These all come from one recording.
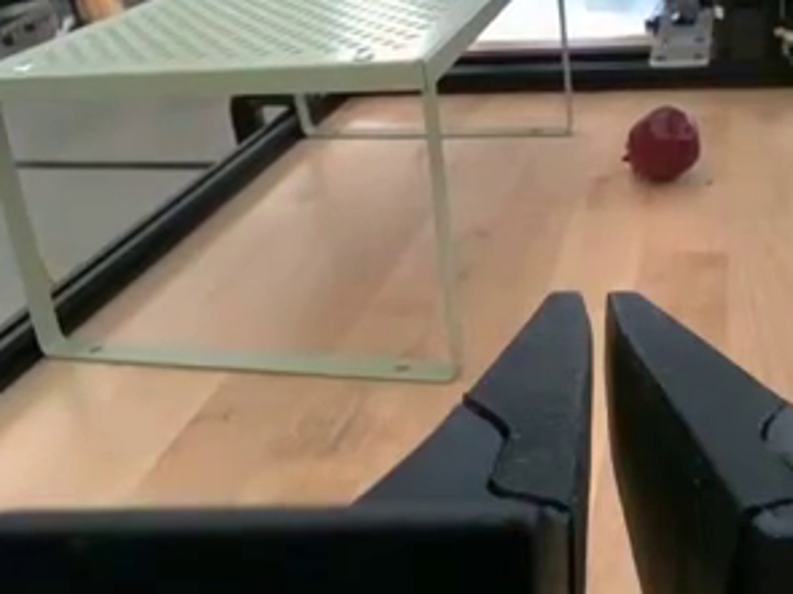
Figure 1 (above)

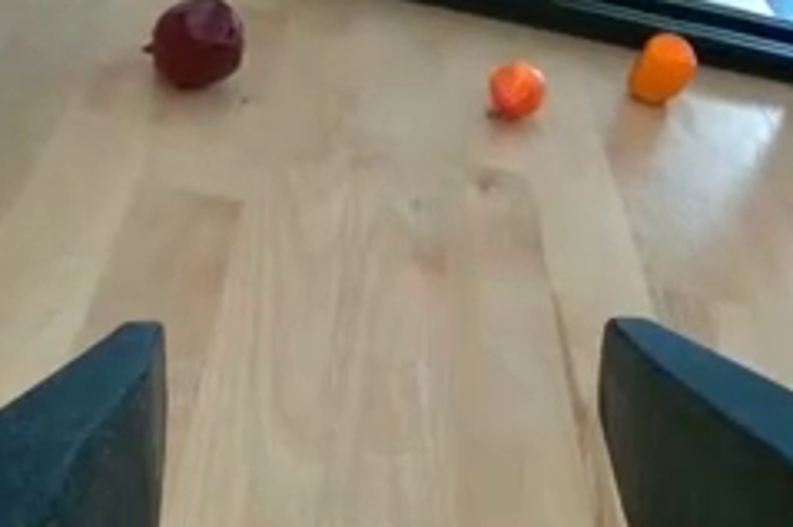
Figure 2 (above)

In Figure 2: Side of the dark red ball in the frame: left.
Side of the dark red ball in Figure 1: right.
